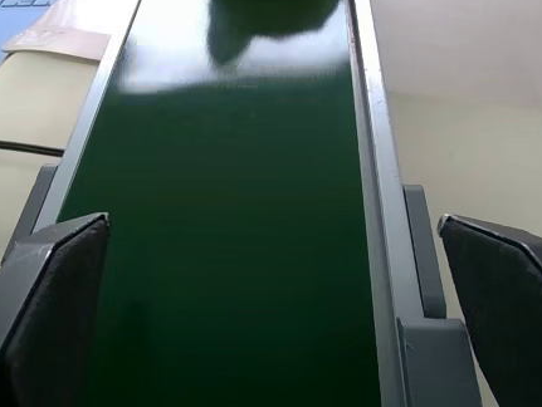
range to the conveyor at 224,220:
12.8 cm
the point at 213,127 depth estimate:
15.0 cm
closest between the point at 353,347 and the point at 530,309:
The point at 530,309
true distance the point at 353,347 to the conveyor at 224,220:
4.5 cm
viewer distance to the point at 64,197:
12.9 cm
